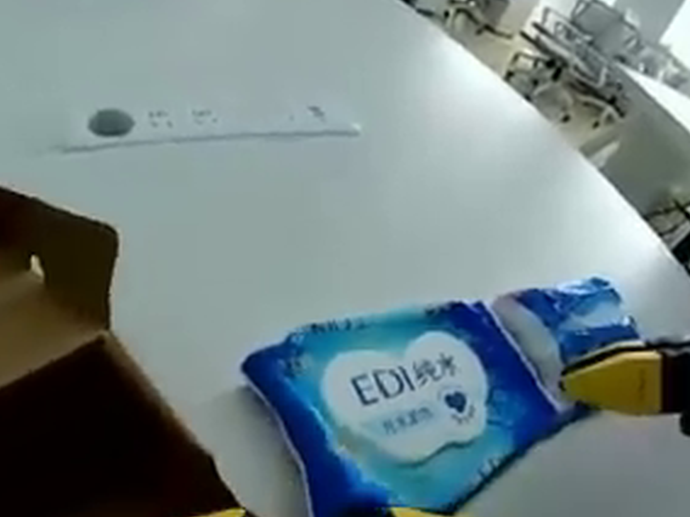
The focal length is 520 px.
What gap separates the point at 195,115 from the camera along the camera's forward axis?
1.443 feet

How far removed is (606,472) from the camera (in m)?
0.333

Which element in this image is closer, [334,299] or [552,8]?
[334,299]

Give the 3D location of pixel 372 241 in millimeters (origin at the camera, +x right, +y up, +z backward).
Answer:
(22, 14, -408)

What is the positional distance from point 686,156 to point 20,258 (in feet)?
7.485

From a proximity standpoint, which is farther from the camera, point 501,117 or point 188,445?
point 501,117

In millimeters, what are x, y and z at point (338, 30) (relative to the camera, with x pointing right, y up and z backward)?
(-7, 348, -727)

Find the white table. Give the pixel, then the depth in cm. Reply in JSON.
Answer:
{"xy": [232, 231], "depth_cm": 35.9}

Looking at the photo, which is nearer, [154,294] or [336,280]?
[154,294]

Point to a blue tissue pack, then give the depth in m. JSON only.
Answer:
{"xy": [572, 319], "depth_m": 0.339}

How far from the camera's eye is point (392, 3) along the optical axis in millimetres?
970

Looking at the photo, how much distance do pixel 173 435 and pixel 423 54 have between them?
30.11 inches

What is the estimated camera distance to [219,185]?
15.25 inches

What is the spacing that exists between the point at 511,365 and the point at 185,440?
0.230 metres

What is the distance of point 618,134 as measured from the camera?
7.423ft

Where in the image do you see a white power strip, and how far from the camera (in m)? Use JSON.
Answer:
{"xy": [219, 125], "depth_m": 0.444}

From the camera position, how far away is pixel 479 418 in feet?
0.934

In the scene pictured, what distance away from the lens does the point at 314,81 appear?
1.863 feet

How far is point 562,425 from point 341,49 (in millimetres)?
550

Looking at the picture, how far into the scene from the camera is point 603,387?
0.206m
